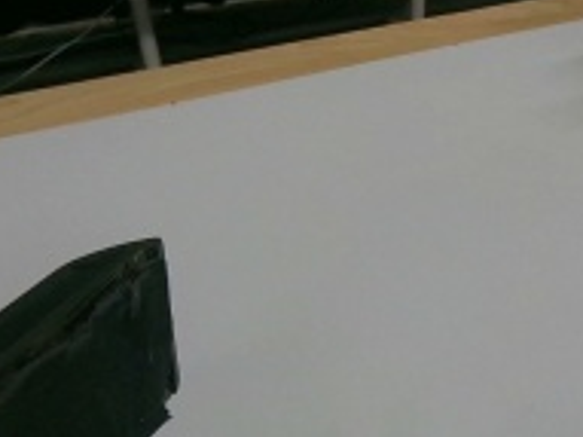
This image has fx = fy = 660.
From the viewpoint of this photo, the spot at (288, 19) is 214 cm away.
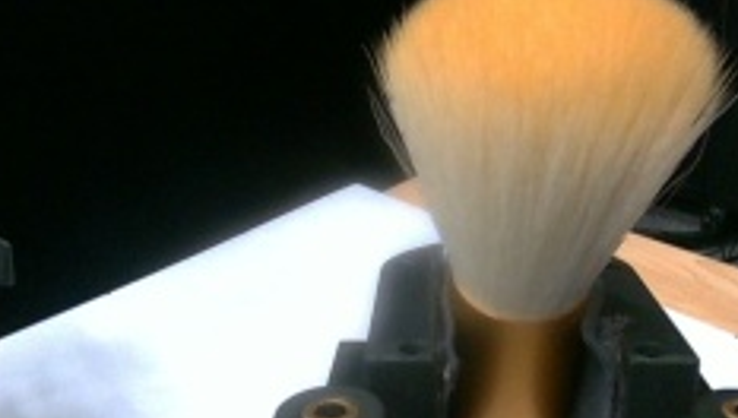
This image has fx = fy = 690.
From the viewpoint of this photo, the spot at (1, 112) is 94 cm away.
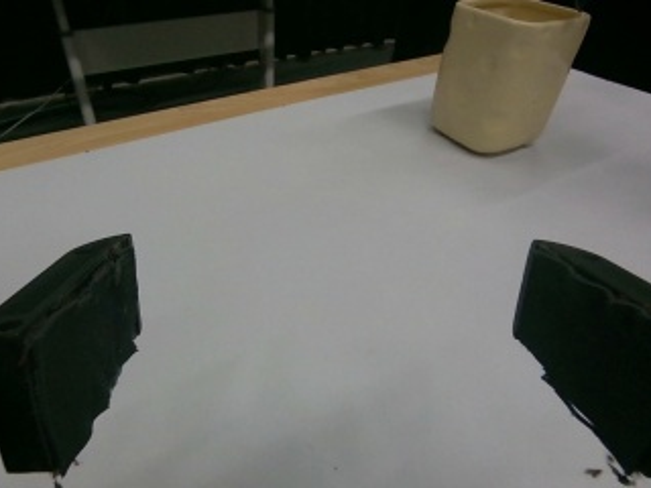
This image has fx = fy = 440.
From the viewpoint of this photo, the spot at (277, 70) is 230 cm away.
